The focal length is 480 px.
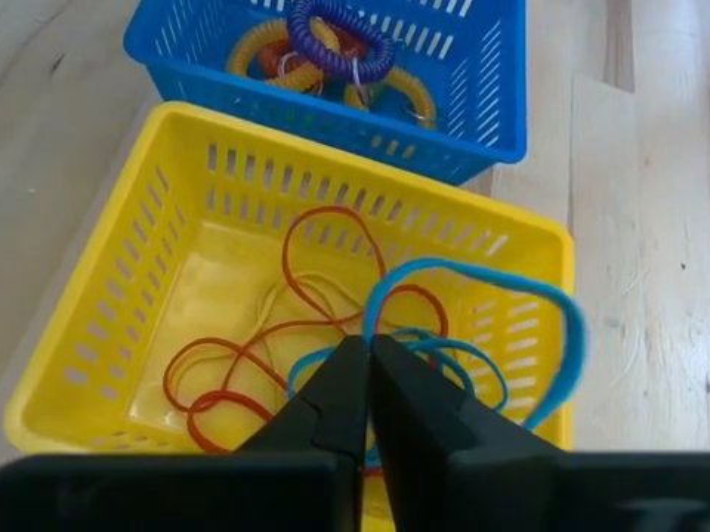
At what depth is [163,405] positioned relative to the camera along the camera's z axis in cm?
16.7

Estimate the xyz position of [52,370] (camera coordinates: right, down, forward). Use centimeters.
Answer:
(-7.9, 2.7, 12.0)

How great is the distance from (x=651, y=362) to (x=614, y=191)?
0.10 m

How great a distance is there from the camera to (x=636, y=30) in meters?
0.34

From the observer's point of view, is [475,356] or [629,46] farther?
[629,46]

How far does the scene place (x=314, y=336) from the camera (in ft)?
0.63

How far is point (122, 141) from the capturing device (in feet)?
0.69

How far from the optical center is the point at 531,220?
17.6cm

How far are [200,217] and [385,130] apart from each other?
8.4 centimetres

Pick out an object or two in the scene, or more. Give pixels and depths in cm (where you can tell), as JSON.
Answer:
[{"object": "yellow basket", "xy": [132, 296], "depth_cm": 15.7}, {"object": "blue rubber band", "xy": [574, 349]}]

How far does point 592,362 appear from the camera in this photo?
8.94 inches

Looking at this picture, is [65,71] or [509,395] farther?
[65,71]

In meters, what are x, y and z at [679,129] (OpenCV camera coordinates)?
(0.202, -0.085, 0.309)

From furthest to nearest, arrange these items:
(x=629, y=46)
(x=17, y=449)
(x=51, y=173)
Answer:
(x=629, y=46) > (x=51, y=173) > (x=17, y=449)

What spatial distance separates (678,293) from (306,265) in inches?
7.71

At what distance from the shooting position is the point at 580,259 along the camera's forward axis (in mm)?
249

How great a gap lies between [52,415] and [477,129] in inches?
7.76

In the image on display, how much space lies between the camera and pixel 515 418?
0.17m
